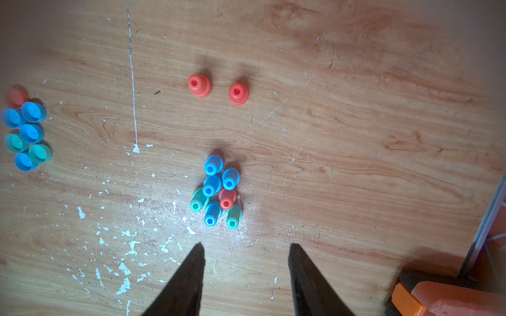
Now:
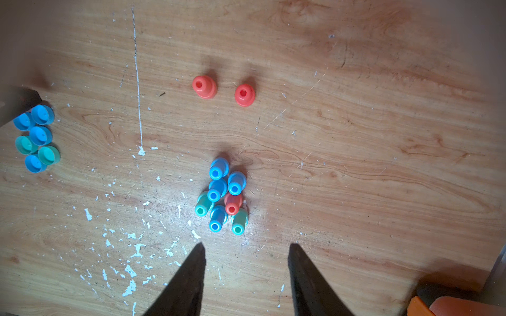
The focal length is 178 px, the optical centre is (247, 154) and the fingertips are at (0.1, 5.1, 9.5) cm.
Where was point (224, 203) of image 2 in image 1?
[218, 198]
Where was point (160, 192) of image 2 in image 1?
[155, 189]
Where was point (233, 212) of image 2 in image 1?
[227, 206]
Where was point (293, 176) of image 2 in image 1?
[285, 171]
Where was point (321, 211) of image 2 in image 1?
[312, 204]
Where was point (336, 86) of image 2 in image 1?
[325, 86]
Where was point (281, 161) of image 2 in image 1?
[273, 157]
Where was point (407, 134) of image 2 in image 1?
[389, 131]
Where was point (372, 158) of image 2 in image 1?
[358, 154]
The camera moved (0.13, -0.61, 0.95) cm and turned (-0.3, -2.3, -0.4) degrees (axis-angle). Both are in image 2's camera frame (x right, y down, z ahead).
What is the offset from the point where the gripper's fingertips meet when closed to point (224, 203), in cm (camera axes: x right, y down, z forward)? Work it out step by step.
In image 1: (218, 198)
Lens distortion: small
Without the rotation = (218, 198) rotated by (0.3, 2.3, 0.4) degrees = (225, 197)
Parallax in y = 197 - 203 = -6 px, too small to triangulate
Depth ≈ 25.1 cm
Right of the camera ≈ -3.3 cm
Down from the camera ≈ 6.5 cm
From the fingertips = (right, down, depth) - fingertips = (-3.3, 6.5, 25.1) - (0.1, 5.1, 9.5) = (-3.4, 1.4, 15.6) cm
Between the fingers? no
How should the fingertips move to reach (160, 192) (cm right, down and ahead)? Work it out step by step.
In image 1: (155, 189)
Lens distortion: small
Without the rotation = (155, 189) rotated by (0.3, 2.3, 0.4) degrees = (164, 187)
Parallax in y = 187 - 192 = -5 px, too small to triangulate
Depth ≈ 27.1 cm
Right of the camera ≈ -13.3 cm
Down from the camera ≈ 5.5 cm
From the fingertips = (right, down, depth) - fingertips = (-13.3, 5.5, 27.1) - (0.1, 5.1, 9.5) = (-13.4, 0.4, 17.6) cm
Between the fingers? no
